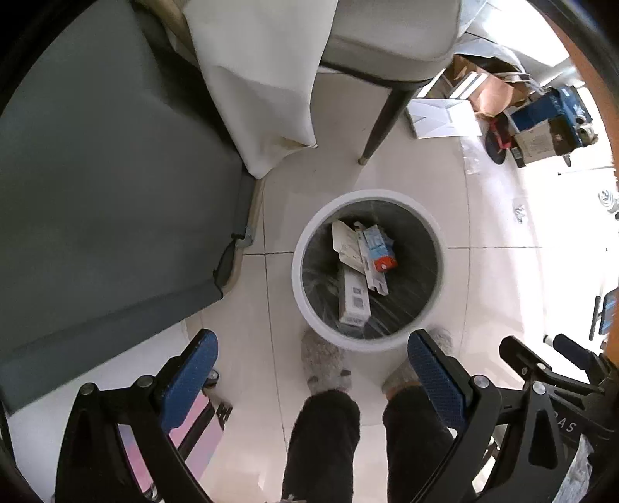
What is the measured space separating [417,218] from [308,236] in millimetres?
170

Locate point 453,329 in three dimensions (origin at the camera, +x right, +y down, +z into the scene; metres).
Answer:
(0.404, 0.193, 0.574)

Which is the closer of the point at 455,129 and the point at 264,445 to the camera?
the point at 455,129

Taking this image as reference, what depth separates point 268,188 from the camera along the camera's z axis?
0.578 meters

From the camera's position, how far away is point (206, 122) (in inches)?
11.07

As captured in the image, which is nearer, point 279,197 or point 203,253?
point 203,253

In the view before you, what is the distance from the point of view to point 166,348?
45.5 cm

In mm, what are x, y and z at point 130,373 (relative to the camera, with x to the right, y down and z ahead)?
(-344, 211, 315)

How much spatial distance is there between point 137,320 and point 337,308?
0.338 meters

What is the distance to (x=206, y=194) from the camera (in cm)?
36.1

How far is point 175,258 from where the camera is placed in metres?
0.327

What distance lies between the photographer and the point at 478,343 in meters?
0.580

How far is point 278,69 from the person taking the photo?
18.4 cm

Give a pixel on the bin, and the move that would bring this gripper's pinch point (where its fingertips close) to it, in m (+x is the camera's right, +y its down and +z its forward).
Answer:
(305,240), offset (-0.009, -0.065, 0.207)

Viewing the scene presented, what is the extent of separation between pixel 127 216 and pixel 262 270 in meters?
0.409

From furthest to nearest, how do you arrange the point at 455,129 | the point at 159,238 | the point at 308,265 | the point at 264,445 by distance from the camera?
the point at 264,445 → the point at 455,129 → the point at 308,265 → the point at 159,238

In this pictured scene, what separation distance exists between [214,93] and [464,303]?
728mm

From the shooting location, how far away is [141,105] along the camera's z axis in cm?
15.6

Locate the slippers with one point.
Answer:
(325, 364)
